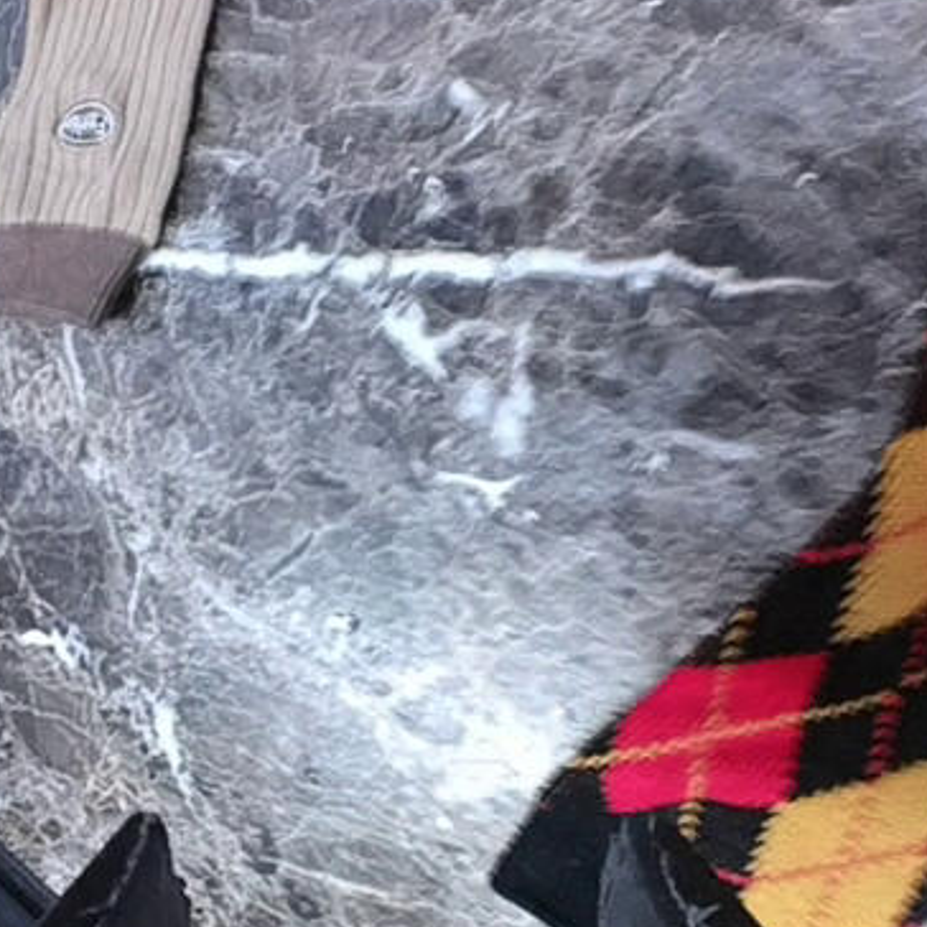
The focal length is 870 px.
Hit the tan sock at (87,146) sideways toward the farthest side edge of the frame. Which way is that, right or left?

right

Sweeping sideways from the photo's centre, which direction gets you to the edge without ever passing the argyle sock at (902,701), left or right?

left

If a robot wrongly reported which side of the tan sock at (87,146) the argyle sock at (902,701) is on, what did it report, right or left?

left

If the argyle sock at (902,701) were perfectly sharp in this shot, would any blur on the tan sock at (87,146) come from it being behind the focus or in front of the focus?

behind the focus

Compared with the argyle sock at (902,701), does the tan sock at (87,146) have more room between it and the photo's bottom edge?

yes

